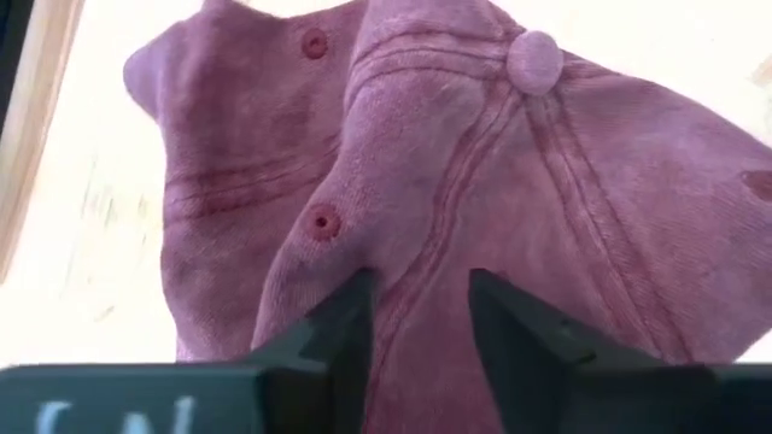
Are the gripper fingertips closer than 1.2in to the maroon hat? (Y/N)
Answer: N.
